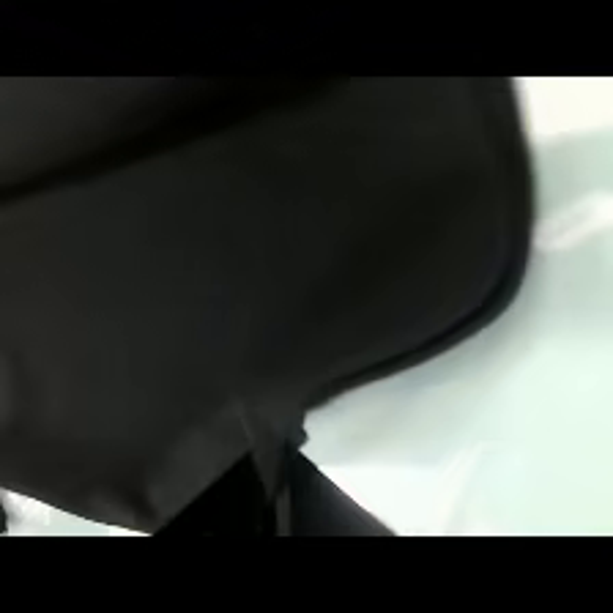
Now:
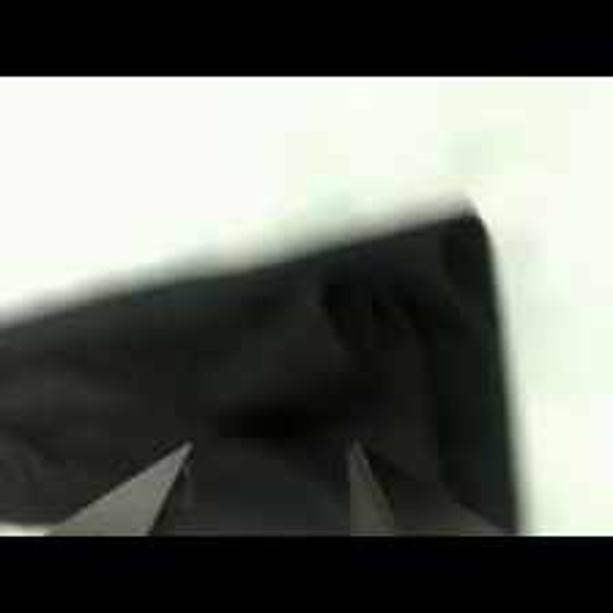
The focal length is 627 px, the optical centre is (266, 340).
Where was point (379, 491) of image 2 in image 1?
on the gripper
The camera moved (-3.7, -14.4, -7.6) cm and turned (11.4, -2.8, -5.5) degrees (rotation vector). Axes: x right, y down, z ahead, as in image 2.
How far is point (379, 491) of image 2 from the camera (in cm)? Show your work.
Match in image 1: it moves with the camera, so can't triangulate
Depth ~ 16.2 cm
